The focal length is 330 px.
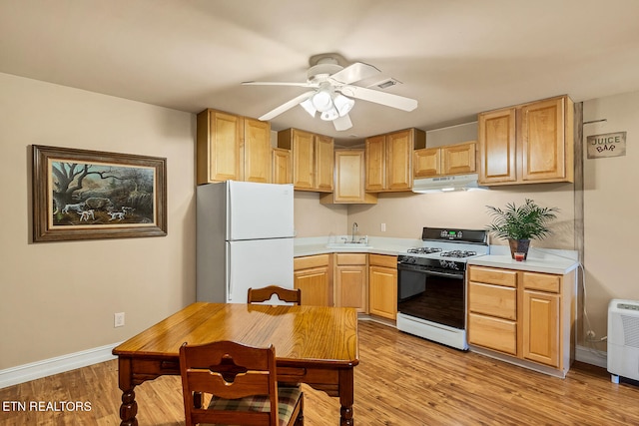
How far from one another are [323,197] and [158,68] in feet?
8.70

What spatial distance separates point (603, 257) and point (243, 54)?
342 centimetres

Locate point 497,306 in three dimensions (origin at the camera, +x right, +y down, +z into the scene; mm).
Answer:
(1610, 848, 2961)

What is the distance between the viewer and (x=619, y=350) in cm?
255

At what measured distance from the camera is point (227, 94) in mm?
2863

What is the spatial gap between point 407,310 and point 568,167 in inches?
80.9

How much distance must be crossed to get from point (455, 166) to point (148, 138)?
10.4 ft

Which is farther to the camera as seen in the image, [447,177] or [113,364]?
[447,177]

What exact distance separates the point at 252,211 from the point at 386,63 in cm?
170

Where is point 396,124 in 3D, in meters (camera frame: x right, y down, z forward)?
(0.89, -1.02, 3.77)

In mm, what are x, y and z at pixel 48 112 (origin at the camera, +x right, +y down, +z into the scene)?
(-2207, -821, 2668)

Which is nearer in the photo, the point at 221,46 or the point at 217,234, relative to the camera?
the point at 221,46

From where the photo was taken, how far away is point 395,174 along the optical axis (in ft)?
13.4

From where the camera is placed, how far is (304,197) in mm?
4496

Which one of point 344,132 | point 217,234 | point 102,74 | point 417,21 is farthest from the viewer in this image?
point 344,132

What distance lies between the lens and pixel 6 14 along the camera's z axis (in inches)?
68.1

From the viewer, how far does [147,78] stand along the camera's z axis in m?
2.54

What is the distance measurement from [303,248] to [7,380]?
2873mm

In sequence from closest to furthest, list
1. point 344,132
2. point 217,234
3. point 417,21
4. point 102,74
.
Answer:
point 417,21, point 102,74, point 217,234, point 344,132

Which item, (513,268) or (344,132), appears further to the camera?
(344,132)

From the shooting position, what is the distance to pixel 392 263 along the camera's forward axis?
12.5 feet

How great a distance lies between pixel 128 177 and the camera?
3.04 m

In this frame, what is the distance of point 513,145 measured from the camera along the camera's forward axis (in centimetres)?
310
